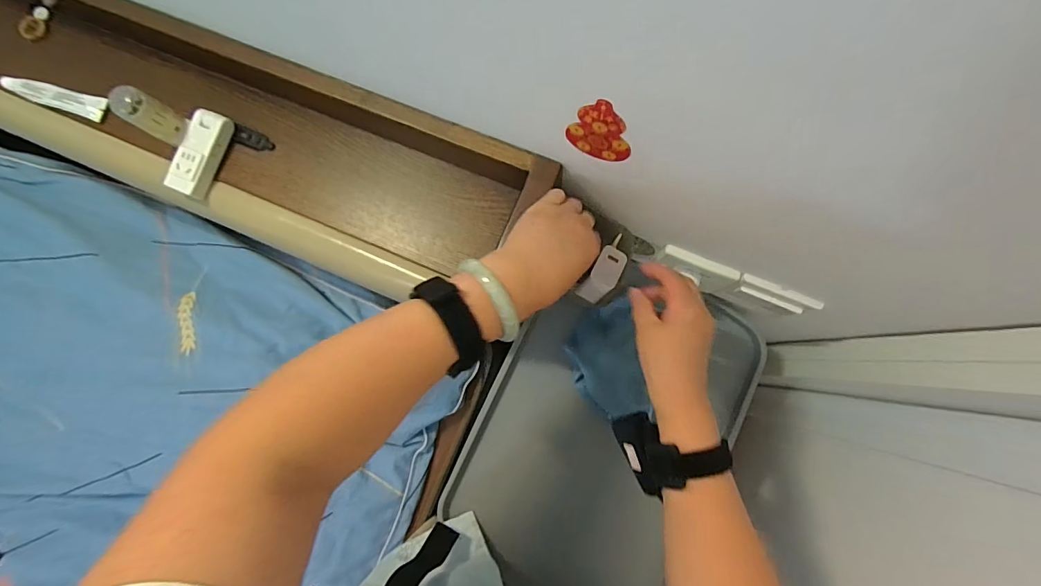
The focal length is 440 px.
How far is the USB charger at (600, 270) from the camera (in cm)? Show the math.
Edges: (620, 250), (586, 301)
Physical size: about 6.5 cm
Size in pixels = sqrt((620 - 586)^2 + (301 - 250)^2) = 61 px
Distance from the camera = focal length * physical size / size in pixels = 440 * 6.5 / 61 = 46.9 cm
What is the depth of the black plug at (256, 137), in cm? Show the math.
Edges: (233, 132), (275, 147)
Physical size: about 5.0 cm
Size in pixels = sqrt((275 - 233)^2 + (147 - 132)^2) = 45 px
Distance from the camera = focal length * physical size / size in pixels = 440 * 5.0 / 45 = 48.9 cm
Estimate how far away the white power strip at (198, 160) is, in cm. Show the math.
Edges: (216, 113), (181, 194)
Physical size: about 9.8 cm
Size in pixels = sqrt((216 - 181)^2 + (194 - 113)^2) = 88 px
Distance from the camera = focal length * physical size / size in pixels = 440 * 9.8 / 88 = 49.0 cm
